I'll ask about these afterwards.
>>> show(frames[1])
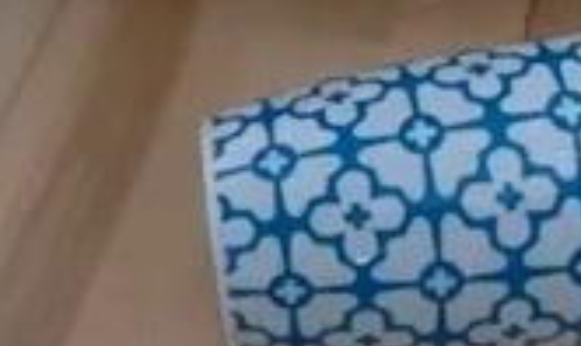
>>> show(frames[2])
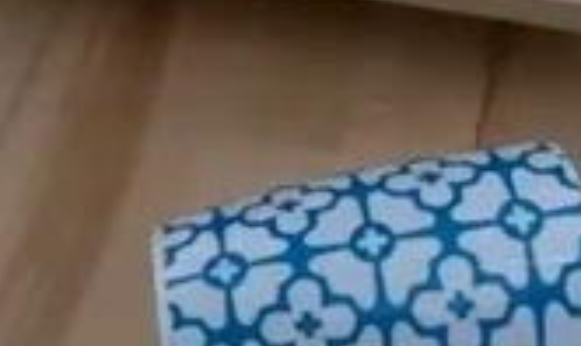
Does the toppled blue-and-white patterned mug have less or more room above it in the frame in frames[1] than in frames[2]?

Less

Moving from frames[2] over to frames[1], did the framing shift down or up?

Down

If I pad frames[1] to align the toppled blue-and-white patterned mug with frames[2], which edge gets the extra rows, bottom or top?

Top

